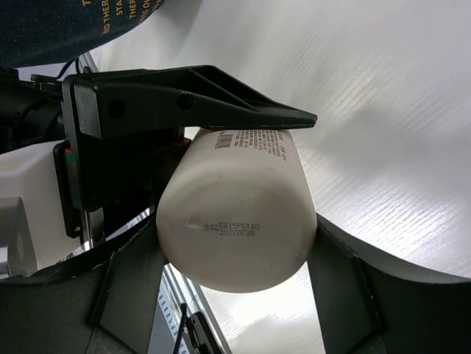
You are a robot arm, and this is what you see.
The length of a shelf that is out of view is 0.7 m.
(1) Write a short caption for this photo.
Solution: A black robot gripper holds a pale bottle above a light, shiny surface.
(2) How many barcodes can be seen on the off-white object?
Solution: One
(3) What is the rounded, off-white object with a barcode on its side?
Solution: It looks like a plastic bottle, seen from its base.
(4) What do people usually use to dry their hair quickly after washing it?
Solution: A hair dryer
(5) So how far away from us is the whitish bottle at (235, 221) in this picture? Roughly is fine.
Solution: Roughly 4 inches.
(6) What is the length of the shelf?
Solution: 0.7 m
